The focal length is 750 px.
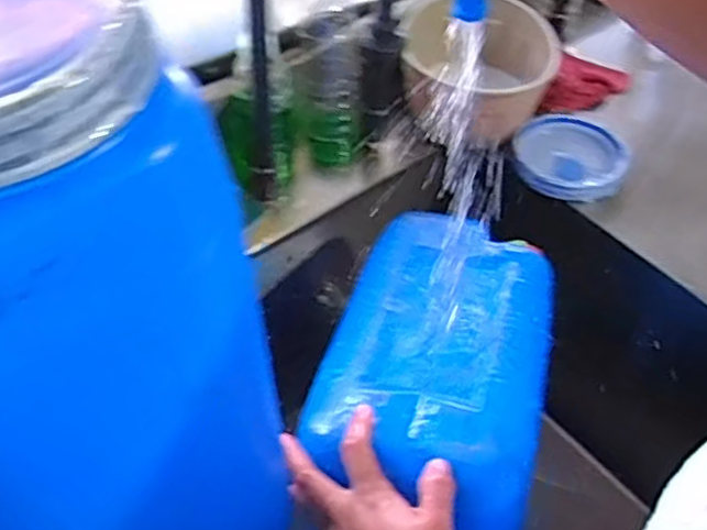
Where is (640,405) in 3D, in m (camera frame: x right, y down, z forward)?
(0.364, 0.178, 0.957)

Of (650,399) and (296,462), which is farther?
(650,399)

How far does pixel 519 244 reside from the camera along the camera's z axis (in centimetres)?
70.7

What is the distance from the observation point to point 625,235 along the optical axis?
2.544 feet

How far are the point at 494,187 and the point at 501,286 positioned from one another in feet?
0.519

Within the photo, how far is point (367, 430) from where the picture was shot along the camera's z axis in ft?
1.690

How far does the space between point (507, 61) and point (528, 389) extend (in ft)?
1.548

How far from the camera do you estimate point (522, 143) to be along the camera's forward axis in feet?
2.751

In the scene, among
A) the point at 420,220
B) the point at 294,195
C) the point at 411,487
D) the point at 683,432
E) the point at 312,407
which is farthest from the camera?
the point at 683,432

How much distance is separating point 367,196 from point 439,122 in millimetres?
317

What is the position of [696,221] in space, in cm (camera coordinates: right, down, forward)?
(36.5, -4.6, 80.4)

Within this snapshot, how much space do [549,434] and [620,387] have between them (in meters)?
0.113

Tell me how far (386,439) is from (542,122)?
48.5 cm

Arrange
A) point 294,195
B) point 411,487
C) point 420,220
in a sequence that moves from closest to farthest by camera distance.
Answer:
point 411,487 → point 420,220 → point 294,195

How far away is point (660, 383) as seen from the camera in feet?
3.105

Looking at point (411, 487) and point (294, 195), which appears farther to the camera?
point (294, 195)

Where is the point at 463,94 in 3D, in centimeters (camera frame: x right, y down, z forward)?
(7.1, -11.0, 48.2)

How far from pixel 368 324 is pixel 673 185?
437mm

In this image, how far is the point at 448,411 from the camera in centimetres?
54.9

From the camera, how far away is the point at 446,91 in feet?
1.619

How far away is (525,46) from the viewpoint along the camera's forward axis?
86.3cm

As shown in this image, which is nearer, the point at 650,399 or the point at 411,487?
the point at 411,487

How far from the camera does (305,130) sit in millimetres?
807
